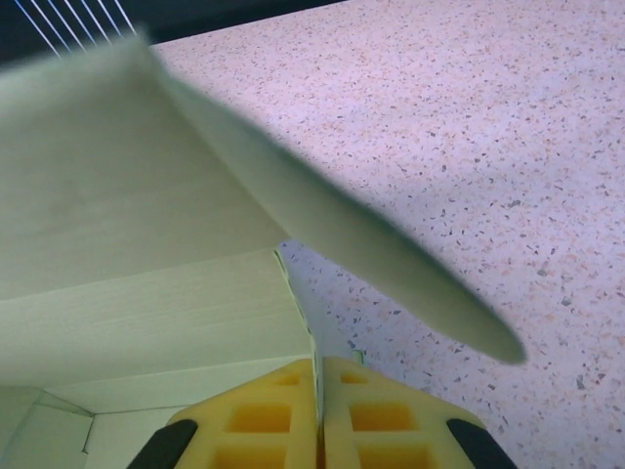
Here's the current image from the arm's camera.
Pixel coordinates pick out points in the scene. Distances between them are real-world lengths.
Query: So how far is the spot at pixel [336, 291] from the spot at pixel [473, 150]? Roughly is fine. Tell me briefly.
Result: About 5 inches apart.
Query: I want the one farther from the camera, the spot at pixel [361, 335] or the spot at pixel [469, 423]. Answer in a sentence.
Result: The spot at pixel [361, 335] is more distant.
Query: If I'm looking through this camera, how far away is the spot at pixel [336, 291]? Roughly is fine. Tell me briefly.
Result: Around 8 inches.
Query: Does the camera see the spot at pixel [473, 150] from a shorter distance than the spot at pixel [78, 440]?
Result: No
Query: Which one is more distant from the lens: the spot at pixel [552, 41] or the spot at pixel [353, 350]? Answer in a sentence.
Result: The spot at pixel [552, 41] is farther.
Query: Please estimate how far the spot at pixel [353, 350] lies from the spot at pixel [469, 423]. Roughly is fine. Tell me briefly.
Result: Straight line: 5 inches.
